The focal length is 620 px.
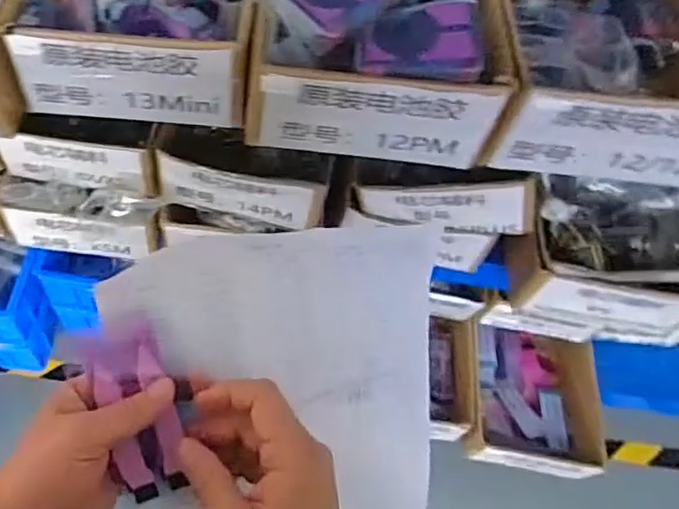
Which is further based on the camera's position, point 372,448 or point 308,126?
point 308,126

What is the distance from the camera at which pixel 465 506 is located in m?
1.64

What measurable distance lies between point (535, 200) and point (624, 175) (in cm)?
23.1

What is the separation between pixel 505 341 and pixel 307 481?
3.609 ft

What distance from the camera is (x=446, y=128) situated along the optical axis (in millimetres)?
571

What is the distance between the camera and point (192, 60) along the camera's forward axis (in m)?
0.51

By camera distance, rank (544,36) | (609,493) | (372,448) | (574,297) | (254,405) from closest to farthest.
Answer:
(254,405), (372,448), (544,36), (574,297), (609,493)

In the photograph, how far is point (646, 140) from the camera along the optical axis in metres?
0.59

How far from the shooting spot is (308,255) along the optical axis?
400 millimetres

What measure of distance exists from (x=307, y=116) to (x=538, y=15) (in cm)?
27.1

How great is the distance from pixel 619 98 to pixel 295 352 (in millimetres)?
348

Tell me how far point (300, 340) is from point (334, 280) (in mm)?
44

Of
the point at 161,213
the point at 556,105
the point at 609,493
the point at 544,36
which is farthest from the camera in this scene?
the point at 609,493

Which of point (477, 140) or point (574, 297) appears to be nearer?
point (477, 140)

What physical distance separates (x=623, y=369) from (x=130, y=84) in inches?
64.89

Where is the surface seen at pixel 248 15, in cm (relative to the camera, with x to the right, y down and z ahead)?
(-7.8, -20.9, 51.6)

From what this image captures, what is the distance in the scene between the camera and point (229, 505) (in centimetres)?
34.5

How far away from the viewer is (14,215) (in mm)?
818

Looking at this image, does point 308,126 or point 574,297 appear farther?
point 574,297

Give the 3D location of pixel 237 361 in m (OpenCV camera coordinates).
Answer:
(-0.065, 0.065, 0.396)

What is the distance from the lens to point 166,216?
0.84 meters

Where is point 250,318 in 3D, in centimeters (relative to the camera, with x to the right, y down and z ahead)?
(-5.7, 3.9, 39.6)

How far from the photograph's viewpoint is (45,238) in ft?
2.84
